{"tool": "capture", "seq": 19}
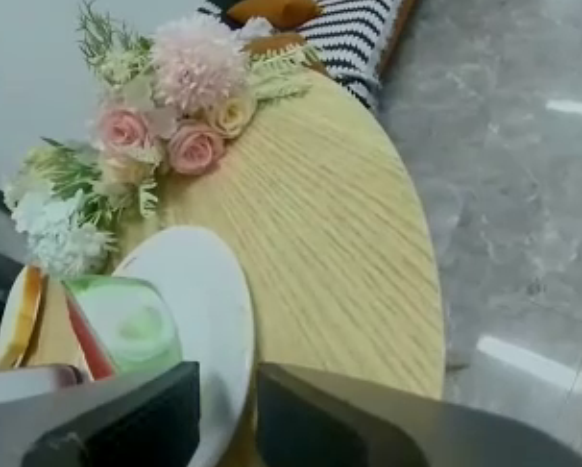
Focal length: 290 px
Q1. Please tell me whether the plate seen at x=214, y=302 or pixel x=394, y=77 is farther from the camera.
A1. It would be pixel x=394, y=77.

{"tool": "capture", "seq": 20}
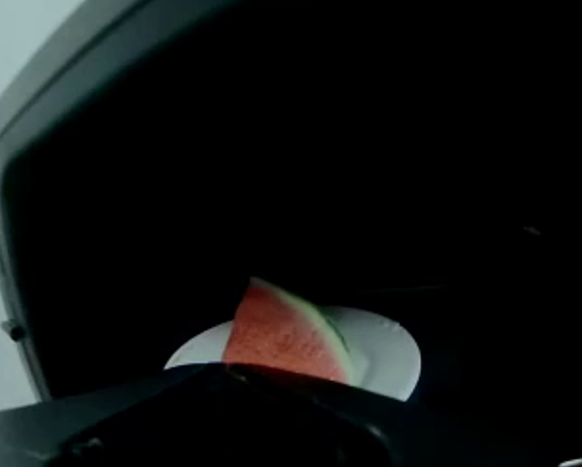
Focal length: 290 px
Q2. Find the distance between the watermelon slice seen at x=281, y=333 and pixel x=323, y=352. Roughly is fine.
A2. Just about 25 millimeters.

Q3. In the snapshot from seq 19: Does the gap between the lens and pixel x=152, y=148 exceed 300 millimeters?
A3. no

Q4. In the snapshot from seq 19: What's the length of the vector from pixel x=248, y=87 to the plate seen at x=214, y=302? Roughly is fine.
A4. Best guess: 142 millimeters.

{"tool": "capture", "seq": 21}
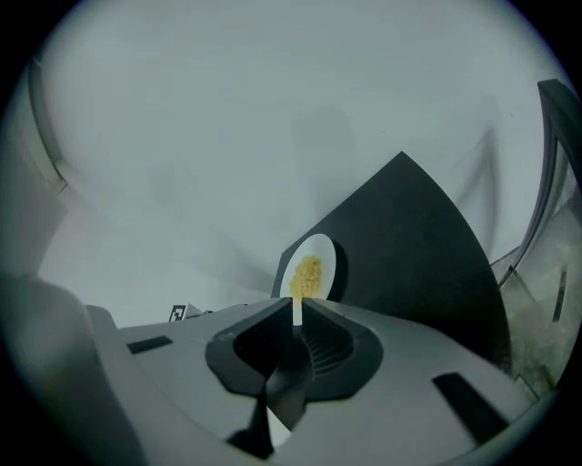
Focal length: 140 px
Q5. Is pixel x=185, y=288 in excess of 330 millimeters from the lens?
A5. yes

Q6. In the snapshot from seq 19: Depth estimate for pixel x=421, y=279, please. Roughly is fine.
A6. 99 millimeters from the camera.

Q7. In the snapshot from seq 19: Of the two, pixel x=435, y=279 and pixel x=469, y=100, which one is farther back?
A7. Pixel x=469, y=100 lies farther out.

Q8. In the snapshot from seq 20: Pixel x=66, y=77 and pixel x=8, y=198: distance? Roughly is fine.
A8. Straight line: 69 millimeters.

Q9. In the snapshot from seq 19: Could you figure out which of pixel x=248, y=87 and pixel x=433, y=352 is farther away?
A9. Pixel x=248, y=87.

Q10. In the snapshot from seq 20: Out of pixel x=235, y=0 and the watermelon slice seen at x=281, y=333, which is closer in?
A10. Should be pixel x=235, y=0.

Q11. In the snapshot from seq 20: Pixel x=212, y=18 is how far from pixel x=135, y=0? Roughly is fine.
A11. Close to 24 millimeters.

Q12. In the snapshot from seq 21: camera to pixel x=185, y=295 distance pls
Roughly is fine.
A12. The depth is 478 millimeters.

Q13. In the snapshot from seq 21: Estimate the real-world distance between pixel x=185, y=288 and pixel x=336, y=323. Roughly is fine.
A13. About 694 millimeters apart.

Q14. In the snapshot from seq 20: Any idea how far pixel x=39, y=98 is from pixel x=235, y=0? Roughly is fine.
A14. Straight line: 78 millimeters.

